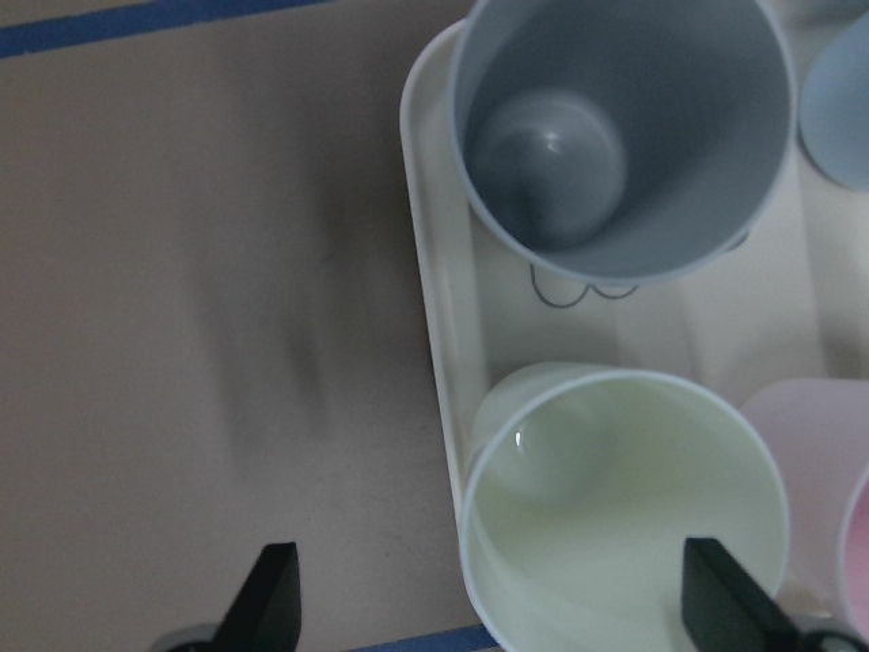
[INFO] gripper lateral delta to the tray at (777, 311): 4.2 in to the right
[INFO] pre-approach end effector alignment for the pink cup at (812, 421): 3.6 in to the right, 1.2 in up
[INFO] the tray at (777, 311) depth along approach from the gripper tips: 2.8 in
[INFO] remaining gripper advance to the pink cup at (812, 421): 0.8 in
